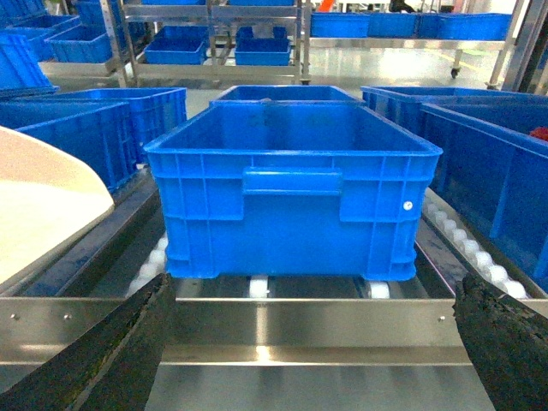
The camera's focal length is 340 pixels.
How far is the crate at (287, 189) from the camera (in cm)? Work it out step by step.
Physical size ≈ 29.4 cm
Edge pixels: (159, 187), (424, 192)
Size in the image = √((424 − 159)² + (192 − 187)²) = 265 px
Depth = focal length × physical size ÷ size in the image = 340 × 29.4 ÷ 265 = 37.7 cm
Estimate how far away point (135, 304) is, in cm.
8.3
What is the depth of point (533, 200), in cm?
42.6
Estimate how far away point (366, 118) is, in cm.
68.2
